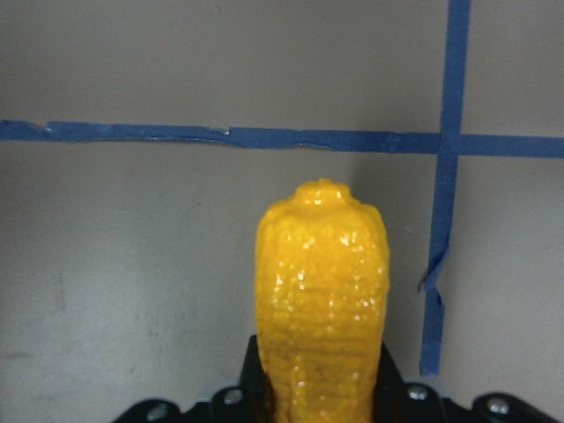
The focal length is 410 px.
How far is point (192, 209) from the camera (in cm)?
20.0
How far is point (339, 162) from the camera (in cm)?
19.4
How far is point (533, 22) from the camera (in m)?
0.181
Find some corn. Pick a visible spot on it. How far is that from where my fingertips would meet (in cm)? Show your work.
Where the fingertips would meet: at (314, 361), depth ≈ 16.0 cm
Corn: at (322, 285), depth ≈ 13.2 cm
Forward = object depth − fingertip depth = 13.2 − 16.0 = -2.8 cm
Right of the fingertips ≈ 0.0 cm
Down from the fingertips ≈ -3.5 cm
Straight-line distance = √(forward² + right² + down²) = √((-2.8)² + 0.0² + (-3.5)²) = 4.5 cm
